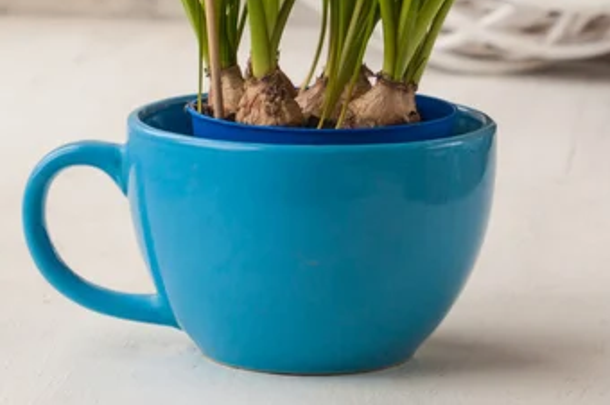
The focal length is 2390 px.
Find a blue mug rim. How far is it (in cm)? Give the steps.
Pixel: (296, 147)
Endpoints: (128, 129), (494, 129)
Apparent size = 494 − 128 = 366 px
True size ≈ 11.0 cm
Depth = focal length × true size / apparent size = 2390 × 11.0 / 366 = 71.8 cm
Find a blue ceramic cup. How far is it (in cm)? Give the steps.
Pixel: (286, 237)
Endpoints: (24, 226), (479, 244)
Apparent size = √((479 − 24)² + (244 − 226)²) = 455 px
True size ≈ 13.2 cm
Depth = focal length × true size / apparent size = 2390 × 13.2 / 455 = 69.3 cm
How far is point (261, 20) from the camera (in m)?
0.718
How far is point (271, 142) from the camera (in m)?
0.689
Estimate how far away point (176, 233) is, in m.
0.695
